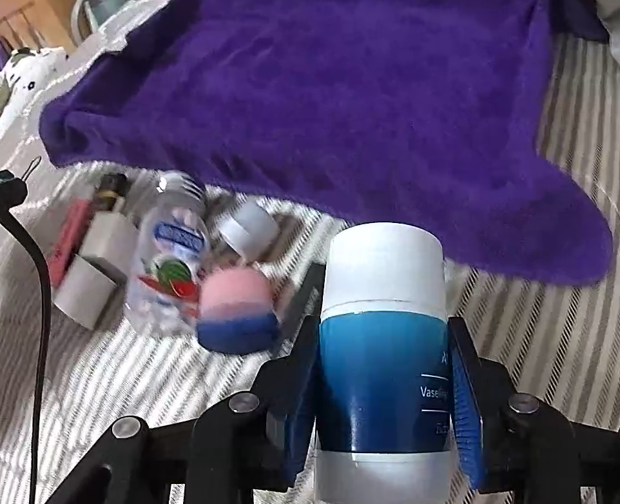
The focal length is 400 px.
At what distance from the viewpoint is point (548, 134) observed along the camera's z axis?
18.2 centimetres

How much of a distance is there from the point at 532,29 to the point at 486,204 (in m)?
0.144

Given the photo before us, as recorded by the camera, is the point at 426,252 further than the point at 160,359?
No

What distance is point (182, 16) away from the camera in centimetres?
31.8

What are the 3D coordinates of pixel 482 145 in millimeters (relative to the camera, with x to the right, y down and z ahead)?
(88, -55, 185)

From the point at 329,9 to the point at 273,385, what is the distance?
29.9 centimetres

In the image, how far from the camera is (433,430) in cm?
8.3

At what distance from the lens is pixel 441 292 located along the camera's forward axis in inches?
3.93

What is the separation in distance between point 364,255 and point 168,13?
1.119 ft

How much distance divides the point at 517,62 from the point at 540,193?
13.3 cm

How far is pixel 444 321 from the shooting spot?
0.097 meters

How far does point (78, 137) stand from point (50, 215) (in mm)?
64

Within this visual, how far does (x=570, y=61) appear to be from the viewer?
7.96 inches

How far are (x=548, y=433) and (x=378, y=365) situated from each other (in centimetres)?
4.1

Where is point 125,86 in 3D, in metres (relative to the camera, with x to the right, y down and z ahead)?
(-0.166, -0.136, 0.296)

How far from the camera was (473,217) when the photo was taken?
0.140m

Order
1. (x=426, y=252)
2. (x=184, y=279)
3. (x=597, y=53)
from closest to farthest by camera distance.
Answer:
1. (x=426, y=252)
2. (x=184, y=279)
3. (x=597, y=53)

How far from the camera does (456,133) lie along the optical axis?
0.630ft

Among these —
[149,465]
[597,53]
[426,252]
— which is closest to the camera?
[149,465]

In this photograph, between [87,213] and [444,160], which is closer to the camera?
[444,160]

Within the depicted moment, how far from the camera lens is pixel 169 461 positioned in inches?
2.75

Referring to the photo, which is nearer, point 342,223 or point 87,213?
point 342,223

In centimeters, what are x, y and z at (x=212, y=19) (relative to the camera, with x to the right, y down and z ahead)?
(-10.1, -21.3, 32.0)
